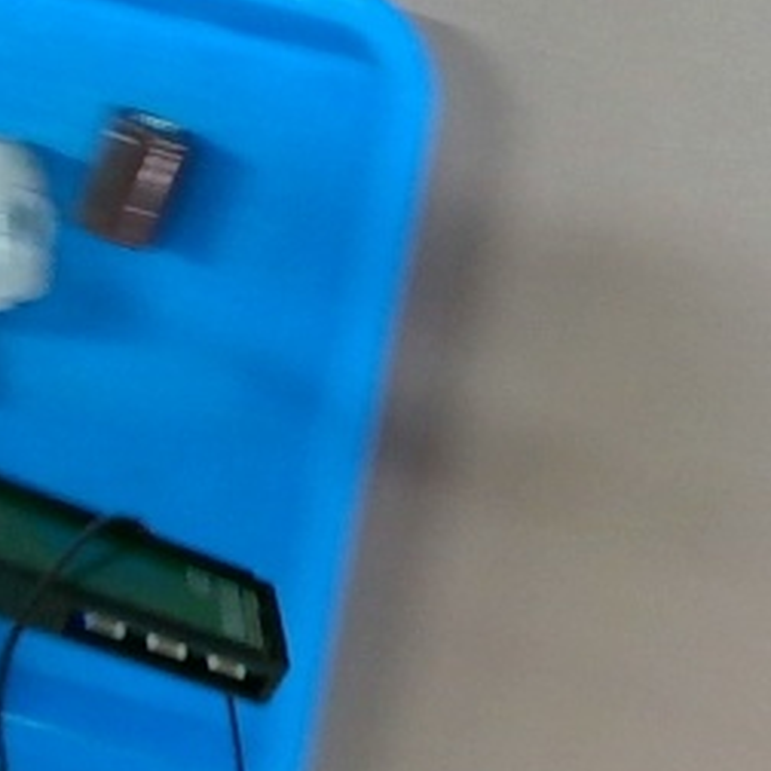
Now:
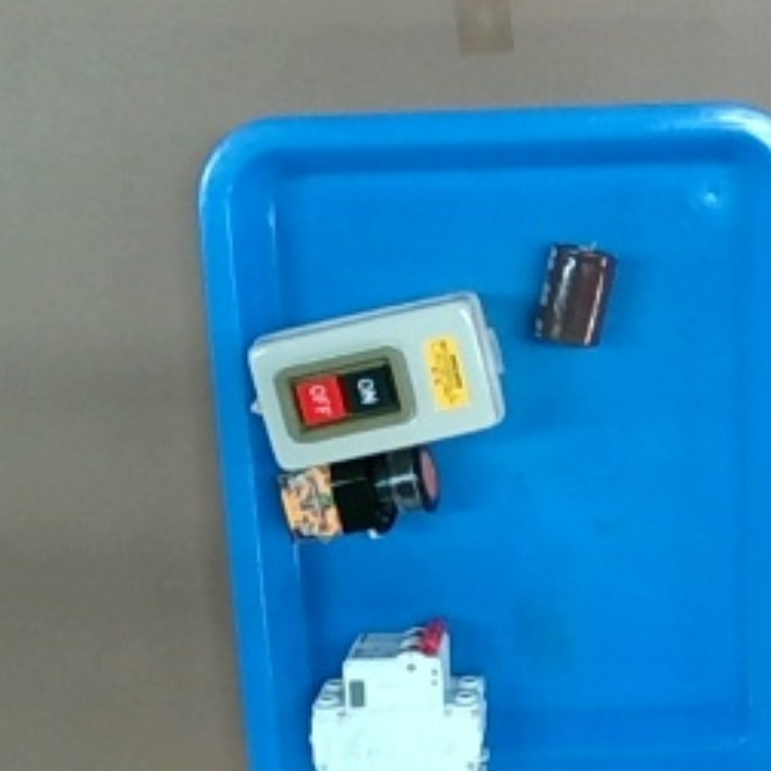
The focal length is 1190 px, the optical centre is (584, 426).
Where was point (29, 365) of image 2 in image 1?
out of view
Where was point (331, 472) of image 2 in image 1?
out of view
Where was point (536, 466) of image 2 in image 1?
[71, 378]
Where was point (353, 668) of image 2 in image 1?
out of view
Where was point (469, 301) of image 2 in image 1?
out of view
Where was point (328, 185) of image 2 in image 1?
out of view
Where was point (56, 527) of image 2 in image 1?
out of view
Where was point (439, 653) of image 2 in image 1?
out of view
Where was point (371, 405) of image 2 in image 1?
out of view
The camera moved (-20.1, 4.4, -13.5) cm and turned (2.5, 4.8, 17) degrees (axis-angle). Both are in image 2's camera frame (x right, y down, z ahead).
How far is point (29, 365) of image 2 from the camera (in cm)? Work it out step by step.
Same point in image 1: out of view, so can't triangulate
Depth by eye ≈ 54.9 cm
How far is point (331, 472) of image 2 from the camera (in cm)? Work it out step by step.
Same point in image 1: out of view, so can't triangulate
Depth by eye ≈ 52.8 cm
